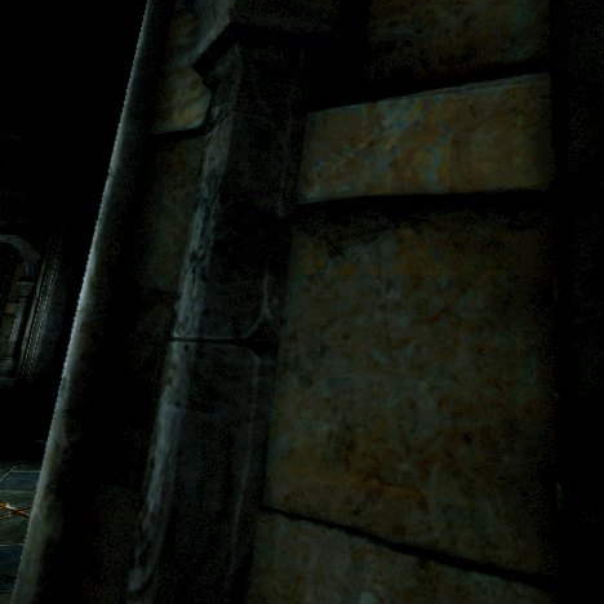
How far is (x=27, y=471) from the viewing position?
5.11 metres

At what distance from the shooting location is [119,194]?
0.71m

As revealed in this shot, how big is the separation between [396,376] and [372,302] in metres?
0.10

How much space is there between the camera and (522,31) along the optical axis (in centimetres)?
50

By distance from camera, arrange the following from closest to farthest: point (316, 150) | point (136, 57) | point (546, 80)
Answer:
point (546, 80) → point (316, 150) → point (136, 57)

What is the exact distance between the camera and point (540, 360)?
434mm

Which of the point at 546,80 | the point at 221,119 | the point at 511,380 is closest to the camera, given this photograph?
the point at 511,380

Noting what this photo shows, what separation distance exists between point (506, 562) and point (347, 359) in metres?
0.26

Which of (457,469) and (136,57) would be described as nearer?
(457,469)

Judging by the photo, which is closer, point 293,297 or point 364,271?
point 364,271

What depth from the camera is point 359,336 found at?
526 mm

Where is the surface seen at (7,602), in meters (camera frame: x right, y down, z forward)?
(-1.72, 1.76, 2.69)

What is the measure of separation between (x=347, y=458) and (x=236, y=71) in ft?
1.92

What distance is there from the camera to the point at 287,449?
0.54m

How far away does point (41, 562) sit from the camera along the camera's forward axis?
636 mm

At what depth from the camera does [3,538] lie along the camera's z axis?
3.46 metres

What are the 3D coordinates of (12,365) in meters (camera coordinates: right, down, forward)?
(-3.75, 0.81, 5.74)

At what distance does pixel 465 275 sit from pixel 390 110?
262 mm

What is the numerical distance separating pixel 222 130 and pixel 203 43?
159 mm

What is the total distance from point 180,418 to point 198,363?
0.25 feet

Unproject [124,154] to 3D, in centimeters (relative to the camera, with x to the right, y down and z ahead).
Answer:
(-30, -26, 72)

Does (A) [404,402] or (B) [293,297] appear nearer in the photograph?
(A) [404,402]

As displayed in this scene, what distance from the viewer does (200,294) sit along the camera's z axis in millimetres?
584
